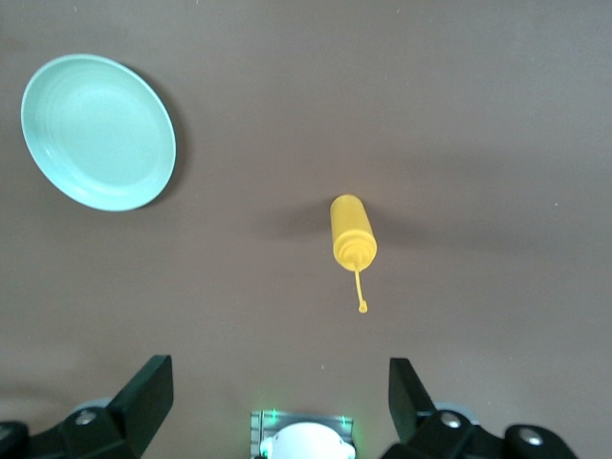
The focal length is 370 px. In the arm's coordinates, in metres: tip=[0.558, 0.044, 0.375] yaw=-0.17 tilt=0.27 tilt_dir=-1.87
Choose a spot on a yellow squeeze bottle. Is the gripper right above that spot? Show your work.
Yellow squeeze bottle: pixel (351, 229)
Going straight down, the gripper lands at: (306, 171)
Gap right in the image ≈ 0.052 m
Gap up in the image ≈ -0.037 m
Image right, in the arm's axes = (cos(yaw), sin(yaw)) = (cos(-0.17), sin(-0.17)) = (0.986, -0.169)
Image up, in the arm's axes = (-sin(yaw), cos(yaw)) = (0.169, 0.986)
Move = gap right · image right + gap up · image up = 0.052 · (0.986, -0.169) + (-0.037) · (0.169, 0.986) = (0.045, -0.045) m
Target = tip + move = (0.558, 0.044) + (0.045, -0.045) = (0.603, -0.001) m
Length of the move = √(0.045² + (-0.045)²) = 0.064 m
Lined up (within 0.02 m)? 0.064 ≥ 0.02, so no
